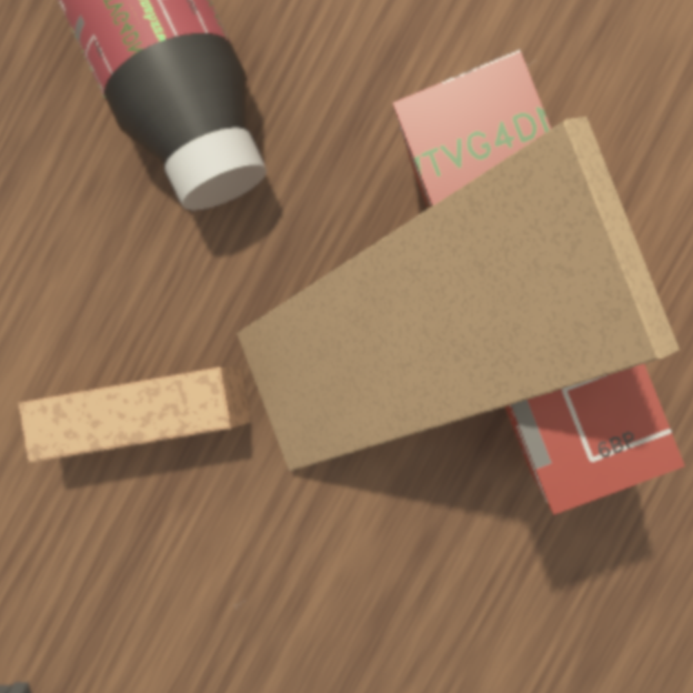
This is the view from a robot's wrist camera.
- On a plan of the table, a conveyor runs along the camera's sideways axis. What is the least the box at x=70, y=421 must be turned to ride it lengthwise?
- Around 10°.
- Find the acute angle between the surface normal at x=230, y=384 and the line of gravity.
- Around 89°.
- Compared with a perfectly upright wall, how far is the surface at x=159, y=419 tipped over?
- Around 90°.
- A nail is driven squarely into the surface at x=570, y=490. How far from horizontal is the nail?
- Around 90°.
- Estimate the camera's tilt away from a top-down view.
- Around 9°.
